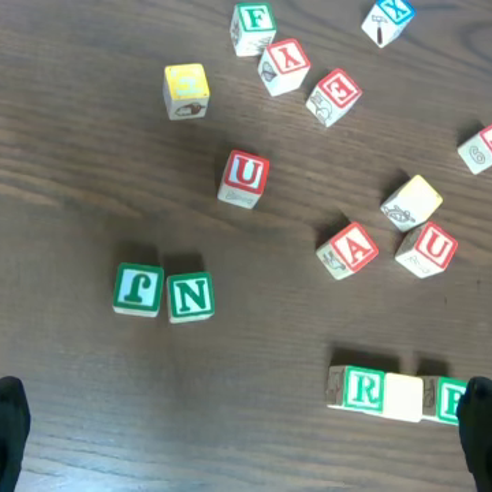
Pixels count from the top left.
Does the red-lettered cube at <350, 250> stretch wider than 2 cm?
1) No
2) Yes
2
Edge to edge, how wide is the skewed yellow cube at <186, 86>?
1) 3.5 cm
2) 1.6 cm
1
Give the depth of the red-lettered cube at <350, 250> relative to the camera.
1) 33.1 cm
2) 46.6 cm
1
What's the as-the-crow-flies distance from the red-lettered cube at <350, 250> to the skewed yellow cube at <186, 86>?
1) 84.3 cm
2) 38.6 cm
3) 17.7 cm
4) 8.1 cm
3
